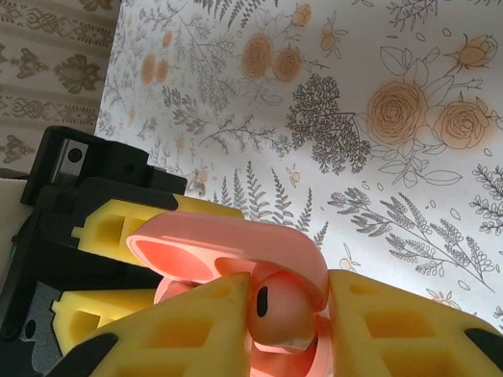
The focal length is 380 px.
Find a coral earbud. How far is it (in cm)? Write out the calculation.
Position in the image: (280, 314)
Edges: (281, 271), (281, 351)
Size in the image = 351 - 271 = 80 px
Real size ≈ 1.7 cm
Distance = focal length × real size / size in the image = 380 × 1.7 / 80 = 8.1 cm
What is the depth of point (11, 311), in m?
0.132
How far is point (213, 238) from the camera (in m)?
0.093
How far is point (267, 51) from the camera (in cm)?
32.0
